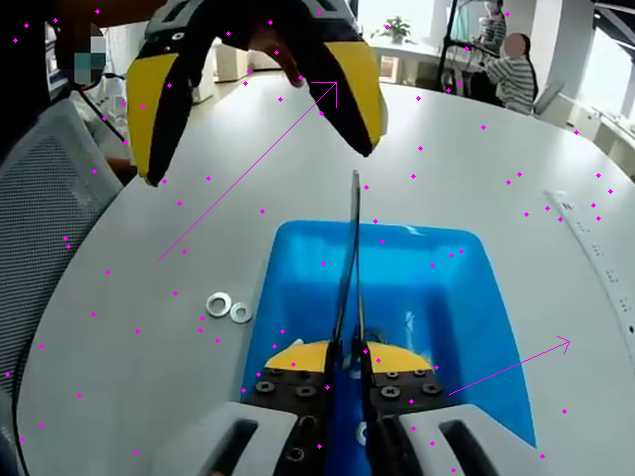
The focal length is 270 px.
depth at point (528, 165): 12.7 inches
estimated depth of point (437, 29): 99.5 inches
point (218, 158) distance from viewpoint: 12.3 inches
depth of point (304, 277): 6.9 inches
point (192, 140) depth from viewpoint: 14.1 inches
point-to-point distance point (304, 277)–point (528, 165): 15.9 inches
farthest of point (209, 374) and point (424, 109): point (424, 109)
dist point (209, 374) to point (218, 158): 10.1 inches
